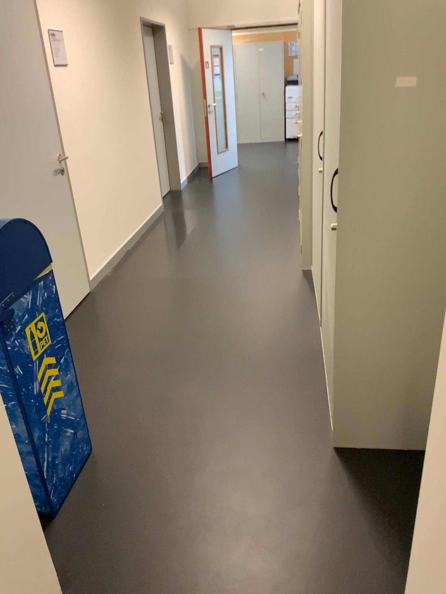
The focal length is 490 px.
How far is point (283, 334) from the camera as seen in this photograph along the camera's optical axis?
301 centimetres

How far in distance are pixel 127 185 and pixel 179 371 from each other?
8.28 ft

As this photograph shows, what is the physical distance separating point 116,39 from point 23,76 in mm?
1917

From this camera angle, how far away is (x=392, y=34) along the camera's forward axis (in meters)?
1.44

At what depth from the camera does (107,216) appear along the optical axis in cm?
414

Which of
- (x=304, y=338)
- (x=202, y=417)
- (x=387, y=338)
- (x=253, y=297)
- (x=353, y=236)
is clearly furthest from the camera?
(x=253, y=297)

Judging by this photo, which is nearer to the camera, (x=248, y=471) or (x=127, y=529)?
(x=127, y=529)

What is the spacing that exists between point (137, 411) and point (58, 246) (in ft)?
4.63

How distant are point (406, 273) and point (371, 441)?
2.50ft

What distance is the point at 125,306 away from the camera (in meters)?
3.52

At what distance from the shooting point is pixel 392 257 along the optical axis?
5.63 ft

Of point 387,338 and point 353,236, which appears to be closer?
point 353,236

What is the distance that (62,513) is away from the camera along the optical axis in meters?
1.86

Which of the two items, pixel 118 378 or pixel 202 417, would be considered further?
pixel 118 378

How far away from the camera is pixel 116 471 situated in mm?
2045

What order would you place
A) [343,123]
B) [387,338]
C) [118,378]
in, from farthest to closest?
1. [118,378]
2. [387,338]
3. [343,123]

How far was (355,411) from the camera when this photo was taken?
202 centimetres

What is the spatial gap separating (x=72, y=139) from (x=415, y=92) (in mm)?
2618

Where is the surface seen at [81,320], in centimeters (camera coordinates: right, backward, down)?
(-96, -337, 20)

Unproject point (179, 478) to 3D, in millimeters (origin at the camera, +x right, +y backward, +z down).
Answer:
(-174, -1985, 756)

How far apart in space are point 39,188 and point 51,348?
1540 millimetres

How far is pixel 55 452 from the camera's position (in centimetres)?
183

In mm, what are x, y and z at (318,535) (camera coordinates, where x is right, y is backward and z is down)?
(331, -1696, 845)
